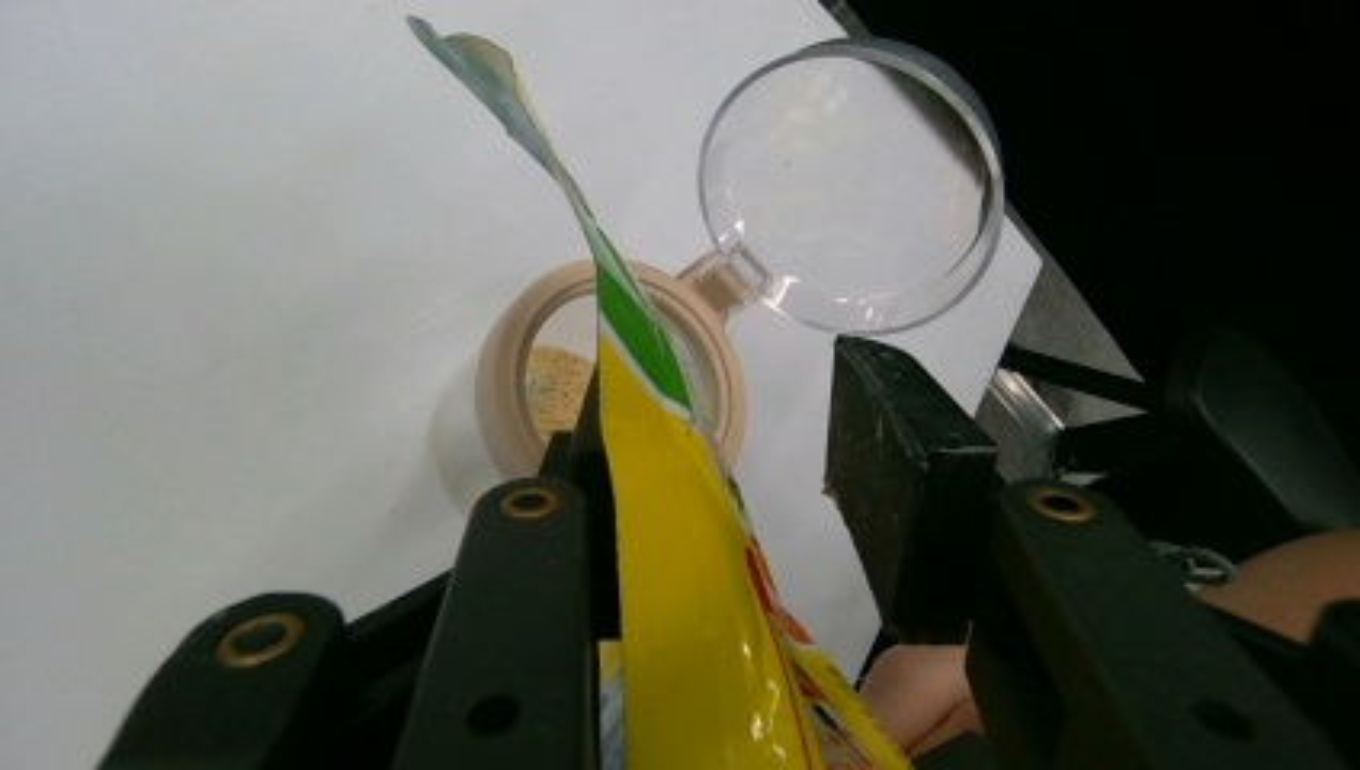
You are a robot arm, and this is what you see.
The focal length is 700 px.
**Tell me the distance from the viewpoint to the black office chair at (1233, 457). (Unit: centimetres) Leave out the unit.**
34.7

